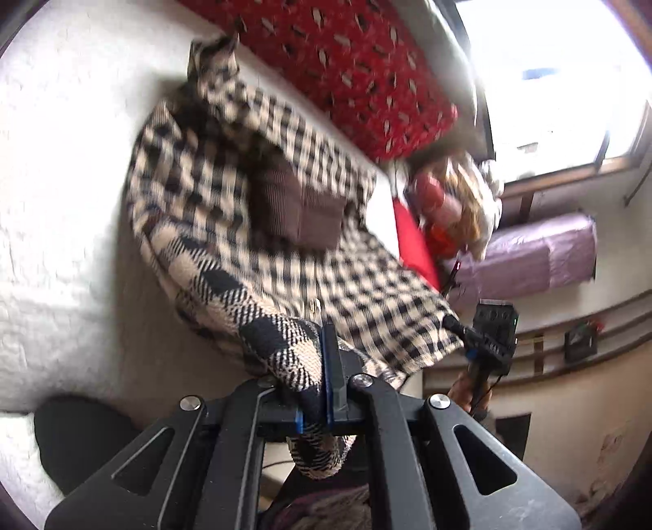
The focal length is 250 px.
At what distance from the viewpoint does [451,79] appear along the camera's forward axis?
409 mm

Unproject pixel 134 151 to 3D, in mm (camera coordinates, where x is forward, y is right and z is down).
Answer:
(169, -172, -110)

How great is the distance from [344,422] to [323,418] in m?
0.013

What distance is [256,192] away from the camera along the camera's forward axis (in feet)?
0.875

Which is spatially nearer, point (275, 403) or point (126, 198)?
point (275, 403)

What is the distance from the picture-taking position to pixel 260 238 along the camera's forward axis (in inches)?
10.80

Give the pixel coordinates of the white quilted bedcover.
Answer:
(61, 203)

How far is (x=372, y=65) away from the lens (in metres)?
0.399

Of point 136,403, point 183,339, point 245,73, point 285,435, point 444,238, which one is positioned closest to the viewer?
point 285,435

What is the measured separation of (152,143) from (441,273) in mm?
1302

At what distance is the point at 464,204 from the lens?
917 millimetres

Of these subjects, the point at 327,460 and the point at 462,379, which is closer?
the point at 327,460

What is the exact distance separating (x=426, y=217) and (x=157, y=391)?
1.061 meters

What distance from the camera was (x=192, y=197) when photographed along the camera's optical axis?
20.6cm

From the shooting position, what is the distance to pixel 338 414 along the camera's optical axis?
0.070 meters

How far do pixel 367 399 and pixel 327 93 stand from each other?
23.55 inches

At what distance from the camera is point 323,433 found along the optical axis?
0.079 m

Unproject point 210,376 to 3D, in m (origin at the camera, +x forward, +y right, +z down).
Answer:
(0.192, -0.094, 0.095)
